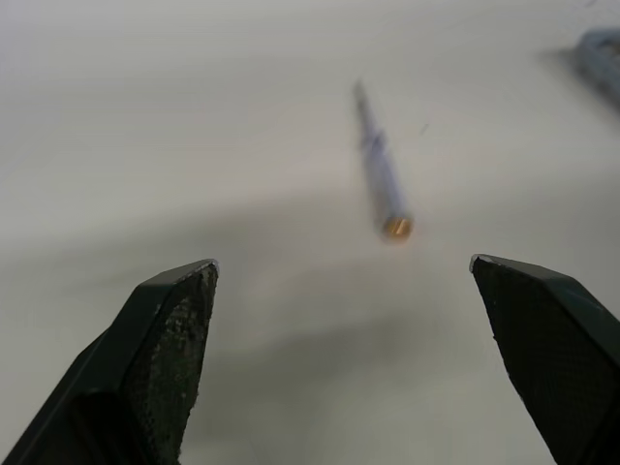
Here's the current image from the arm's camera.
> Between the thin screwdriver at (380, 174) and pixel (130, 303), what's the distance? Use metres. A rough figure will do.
0.15
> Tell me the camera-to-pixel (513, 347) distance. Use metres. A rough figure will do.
0.09
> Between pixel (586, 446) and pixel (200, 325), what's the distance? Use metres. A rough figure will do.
0.08
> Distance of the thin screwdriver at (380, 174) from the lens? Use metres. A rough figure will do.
0.20
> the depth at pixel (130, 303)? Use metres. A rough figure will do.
0.07
